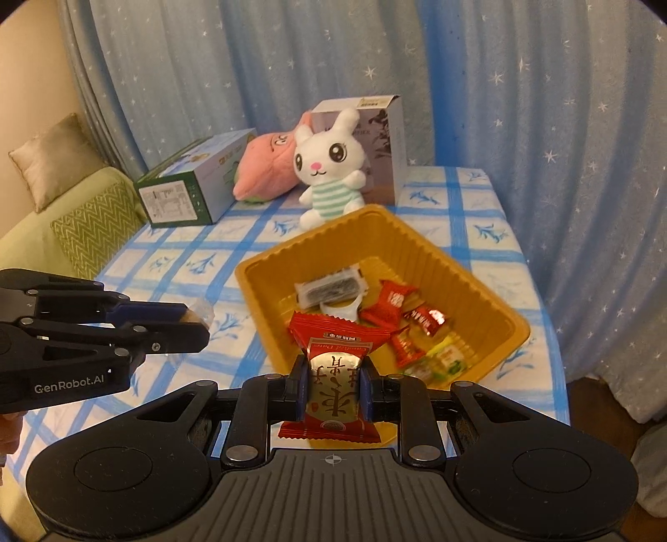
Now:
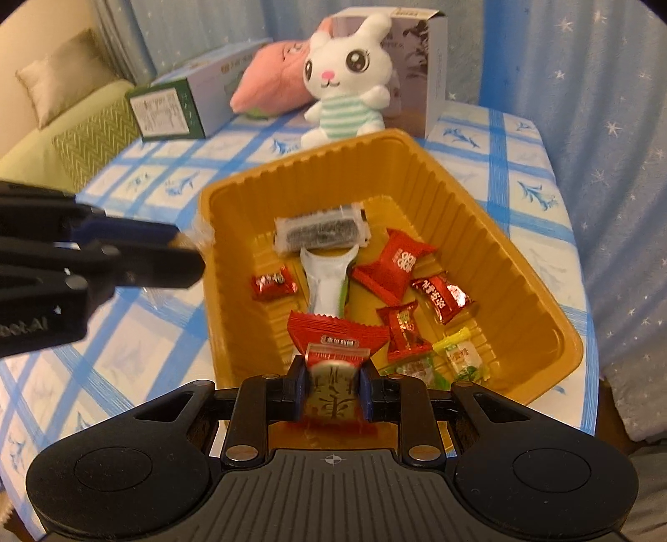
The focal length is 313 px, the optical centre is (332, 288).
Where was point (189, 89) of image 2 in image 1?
[196, 181]
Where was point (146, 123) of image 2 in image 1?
[154, 211]
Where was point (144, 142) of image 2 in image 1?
[153, 228]
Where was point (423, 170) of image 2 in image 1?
[399, 233]
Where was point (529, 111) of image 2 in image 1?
[478, 160]
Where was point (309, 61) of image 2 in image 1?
[298, 155]
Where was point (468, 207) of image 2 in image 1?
[434, 253]
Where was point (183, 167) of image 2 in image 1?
[199, 250]
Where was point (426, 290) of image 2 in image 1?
[415, 317]
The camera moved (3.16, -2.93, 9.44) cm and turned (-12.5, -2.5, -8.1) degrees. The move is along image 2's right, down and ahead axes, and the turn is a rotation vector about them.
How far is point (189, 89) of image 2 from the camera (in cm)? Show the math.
Same point in image 1: (196, 181)
Lens distortion: too large to triangulate
Depth by eye ~ 39.0 cm
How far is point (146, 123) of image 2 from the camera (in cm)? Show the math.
Same point in image 1: (154, 211)
Lens distortion: too large to triangulate
Depth by eye ~ 47.7 cm
